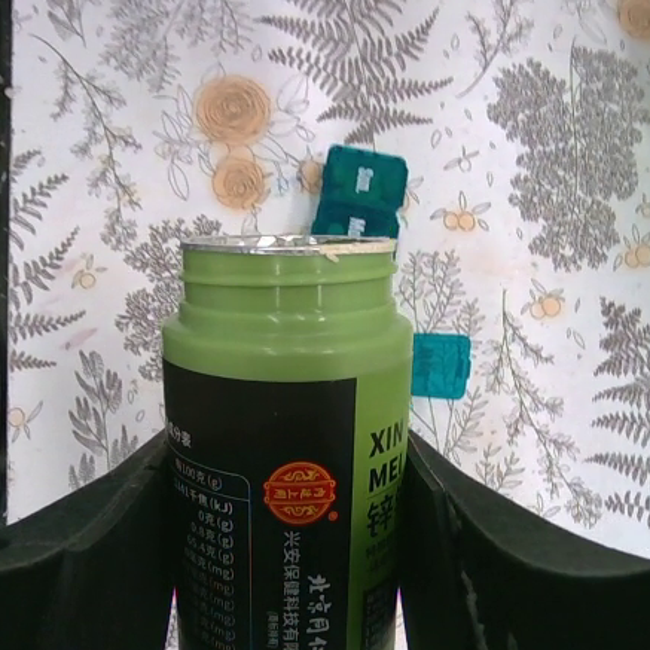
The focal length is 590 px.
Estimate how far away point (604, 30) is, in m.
0.323
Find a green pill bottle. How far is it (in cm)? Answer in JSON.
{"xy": [289, 341], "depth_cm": 9.2}
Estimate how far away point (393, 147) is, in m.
0.305
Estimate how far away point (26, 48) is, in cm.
30.3
